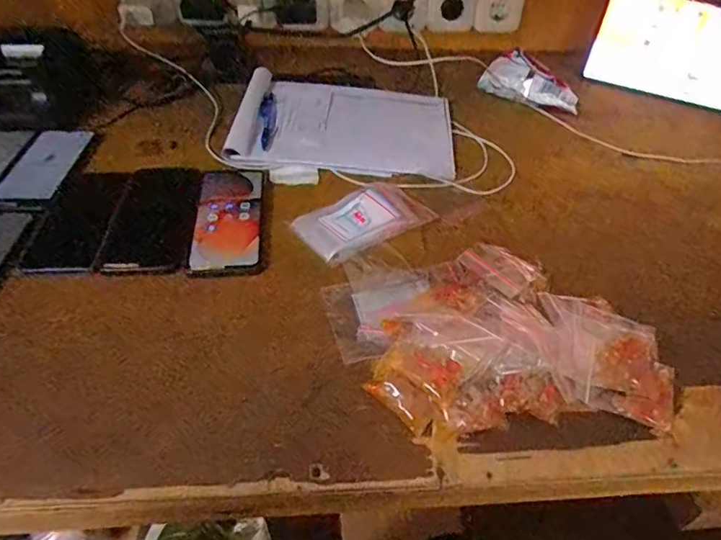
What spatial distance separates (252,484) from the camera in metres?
0.40

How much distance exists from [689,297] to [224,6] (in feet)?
2.59

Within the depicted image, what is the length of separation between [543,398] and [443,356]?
96 millimetres

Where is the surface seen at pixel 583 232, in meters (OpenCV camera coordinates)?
(0.278, -0.047, 0.620)

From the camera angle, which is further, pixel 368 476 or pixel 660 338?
pixel 660 338

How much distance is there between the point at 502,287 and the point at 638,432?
0.18 m

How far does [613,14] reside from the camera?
2.719 feet

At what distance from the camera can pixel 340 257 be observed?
55.5 centimetres

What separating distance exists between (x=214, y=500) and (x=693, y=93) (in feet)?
3.07

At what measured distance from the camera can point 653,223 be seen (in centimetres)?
62.9

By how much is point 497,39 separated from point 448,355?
2.300ft

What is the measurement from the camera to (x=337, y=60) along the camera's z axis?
920 mm

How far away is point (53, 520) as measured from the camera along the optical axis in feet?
1.31

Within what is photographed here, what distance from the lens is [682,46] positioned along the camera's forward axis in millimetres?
815

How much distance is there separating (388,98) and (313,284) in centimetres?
40.4

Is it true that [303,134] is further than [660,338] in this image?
Yes

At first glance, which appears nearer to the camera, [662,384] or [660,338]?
[662,384]

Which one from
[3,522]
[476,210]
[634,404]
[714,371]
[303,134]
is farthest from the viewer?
[303,134]

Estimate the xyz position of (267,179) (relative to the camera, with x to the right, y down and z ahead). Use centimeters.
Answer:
(-11.7, -11.4, 65.2)

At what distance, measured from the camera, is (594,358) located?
1.511 feet

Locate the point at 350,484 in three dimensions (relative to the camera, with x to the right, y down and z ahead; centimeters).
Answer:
(-0.7, 16.9, 40.4)

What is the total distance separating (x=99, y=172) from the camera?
0.64m

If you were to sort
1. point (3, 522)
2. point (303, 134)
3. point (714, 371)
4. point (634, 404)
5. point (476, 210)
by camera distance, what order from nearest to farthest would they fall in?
point (3, 522), point (634, 404), point (714, 371), point (476, 210), point (303, 134)
